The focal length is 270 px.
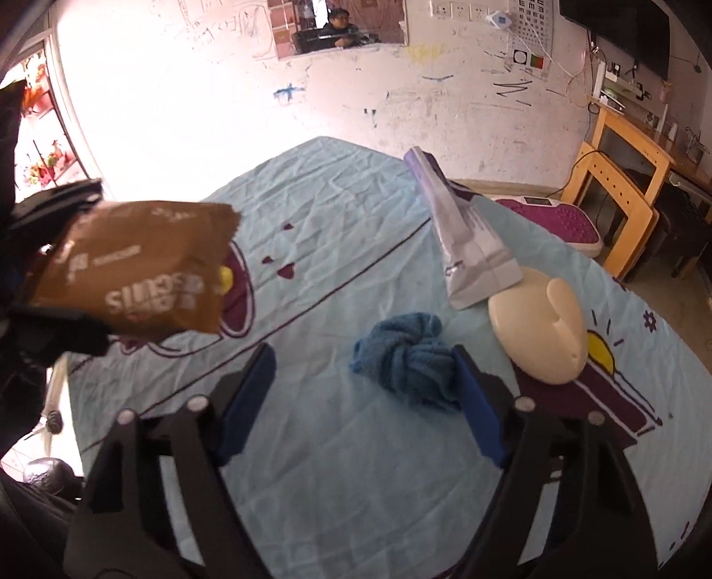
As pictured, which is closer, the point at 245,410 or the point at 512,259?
the point at 245,410

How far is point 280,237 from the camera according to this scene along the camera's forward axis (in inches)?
7.77

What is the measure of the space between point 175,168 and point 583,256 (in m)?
1.838

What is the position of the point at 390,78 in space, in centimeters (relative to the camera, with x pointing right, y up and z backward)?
(13.5, 91.6, -97.9)

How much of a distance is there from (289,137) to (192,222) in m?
1.378

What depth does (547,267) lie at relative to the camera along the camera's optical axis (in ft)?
0.518

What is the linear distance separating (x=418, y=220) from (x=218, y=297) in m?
0.153

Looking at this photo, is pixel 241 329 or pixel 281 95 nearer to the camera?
pixel 241 329

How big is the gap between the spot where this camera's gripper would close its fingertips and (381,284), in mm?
50

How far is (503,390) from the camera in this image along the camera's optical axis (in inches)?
3.10

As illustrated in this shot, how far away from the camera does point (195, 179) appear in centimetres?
136.3

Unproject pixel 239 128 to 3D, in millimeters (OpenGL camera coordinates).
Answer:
(-631, 796, -1159)

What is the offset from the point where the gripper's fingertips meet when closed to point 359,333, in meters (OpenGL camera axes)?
(-0.002, 0.009, -0.015)

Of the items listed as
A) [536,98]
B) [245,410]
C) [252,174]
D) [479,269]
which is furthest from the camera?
[536,98]

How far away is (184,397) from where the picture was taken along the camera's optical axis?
0.124m

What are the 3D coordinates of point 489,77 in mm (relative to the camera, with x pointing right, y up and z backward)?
(593, 947, -900)

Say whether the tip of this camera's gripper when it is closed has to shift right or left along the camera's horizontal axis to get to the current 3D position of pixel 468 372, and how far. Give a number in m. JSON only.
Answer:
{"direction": "right", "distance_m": 0.038}

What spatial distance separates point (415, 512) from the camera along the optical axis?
85mm

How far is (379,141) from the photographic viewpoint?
4.082ft

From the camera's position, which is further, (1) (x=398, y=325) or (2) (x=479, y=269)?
(2) (x=479, y=269)

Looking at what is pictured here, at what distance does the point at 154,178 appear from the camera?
1.304 m

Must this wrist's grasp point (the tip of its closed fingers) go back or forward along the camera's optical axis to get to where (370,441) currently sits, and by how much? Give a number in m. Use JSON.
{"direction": "back", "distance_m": 0.021}

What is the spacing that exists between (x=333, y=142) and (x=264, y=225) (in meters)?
0.157

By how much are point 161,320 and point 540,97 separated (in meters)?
1.574

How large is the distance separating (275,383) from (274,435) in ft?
0.090

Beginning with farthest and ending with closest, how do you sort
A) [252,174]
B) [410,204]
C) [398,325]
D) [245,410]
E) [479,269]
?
[252,174] → [410,204] → [479,269] → [398,325] → [245,410]

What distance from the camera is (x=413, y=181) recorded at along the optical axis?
22.7 centimetres
